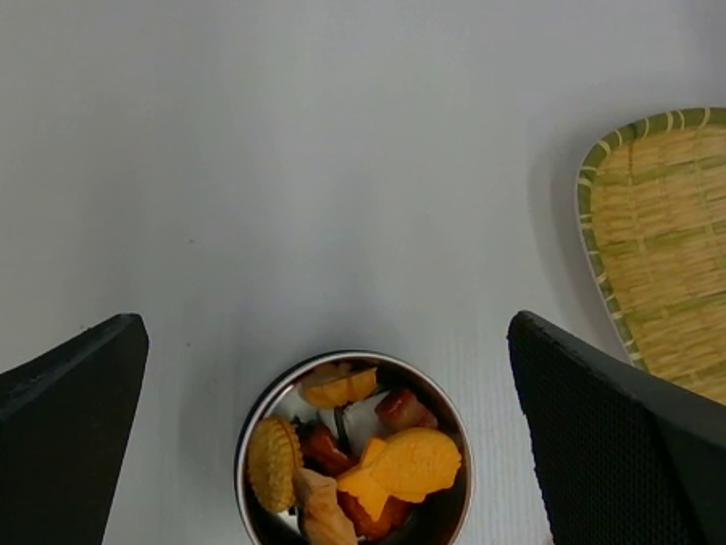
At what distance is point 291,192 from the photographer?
1.261 feet

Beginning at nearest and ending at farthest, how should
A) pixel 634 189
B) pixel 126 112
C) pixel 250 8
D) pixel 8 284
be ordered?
pixel 8 284 < pixel 126 112 < pixel 250 8 < pixel 634 189

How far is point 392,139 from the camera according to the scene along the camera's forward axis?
403mm

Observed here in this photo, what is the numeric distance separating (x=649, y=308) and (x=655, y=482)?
35.9 centimetres

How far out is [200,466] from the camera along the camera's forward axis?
35.3cm

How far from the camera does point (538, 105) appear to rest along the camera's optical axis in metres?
0.429

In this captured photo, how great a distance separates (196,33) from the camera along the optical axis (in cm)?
38.4

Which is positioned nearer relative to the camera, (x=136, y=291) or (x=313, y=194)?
(x=136, y=291)

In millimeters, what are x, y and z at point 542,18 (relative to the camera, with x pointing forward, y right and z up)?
(439, 125, 177)

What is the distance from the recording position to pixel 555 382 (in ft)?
0.393

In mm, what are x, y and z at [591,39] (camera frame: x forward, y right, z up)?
(445, 159, 164)

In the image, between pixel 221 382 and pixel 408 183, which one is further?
pixel 408 183

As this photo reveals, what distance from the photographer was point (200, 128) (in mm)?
377

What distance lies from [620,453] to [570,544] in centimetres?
3.2

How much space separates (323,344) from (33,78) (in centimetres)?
23.7

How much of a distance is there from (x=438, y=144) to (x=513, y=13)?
4.48 inches

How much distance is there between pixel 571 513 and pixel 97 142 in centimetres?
33.8

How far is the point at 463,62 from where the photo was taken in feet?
1.383

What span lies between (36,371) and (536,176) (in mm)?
368

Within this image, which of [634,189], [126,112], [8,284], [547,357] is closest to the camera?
[547,357]

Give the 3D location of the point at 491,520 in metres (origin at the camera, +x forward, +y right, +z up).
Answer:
(0.385, 0.076, -0.147)

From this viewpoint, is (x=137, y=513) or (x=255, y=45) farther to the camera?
(x=255, y=45)

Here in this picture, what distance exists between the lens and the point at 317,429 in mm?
332
